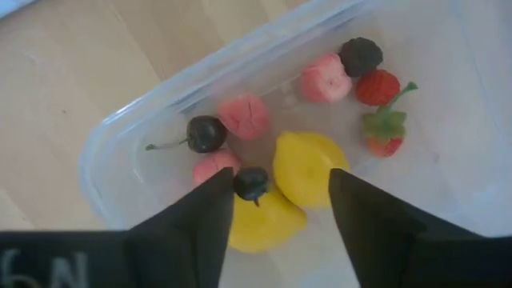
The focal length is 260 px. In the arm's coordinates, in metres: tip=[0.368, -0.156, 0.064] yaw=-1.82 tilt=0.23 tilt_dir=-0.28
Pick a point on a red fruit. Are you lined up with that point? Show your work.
Red fruit: at (378, 88)
Where the gripper would land: (273, 165)
Offset right in the image: about 0.064 m
Offset up in the image: about 0.046 m
Image right, in the arm's axes = (cos(yaw), sin(yaw)) = (cos(-1.82), sin(-1.82)) = (-0.247, -0.969)
Image up, in the arm's axes = (-sin(yaw), cos(yaw)) = (0.969, -0.247)
Move = offset right * image right + offset up * image up = 0.064 * (-0.247, -0.969) + 0.046 * (0.969, -0.247) = (0.029, -0.073) m
Goal = tip + move = (0.368, -0.156) + (0.029, -0.073) = (0.397, -0.229) m
Distance to move = sqrt(0.029^2 + (-0.073)^2) = 0.079 m
Lined up (within 0.02 m)? 0.079 >= 0.02, so no
